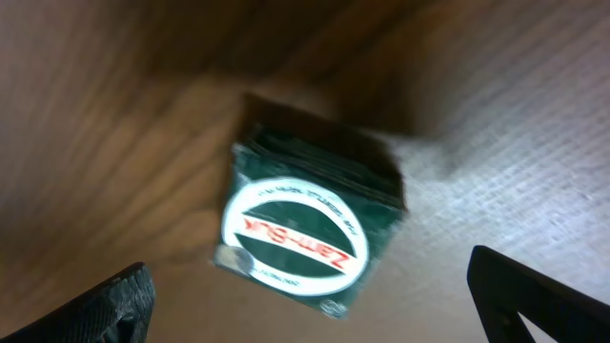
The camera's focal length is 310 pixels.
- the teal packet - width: 6cm
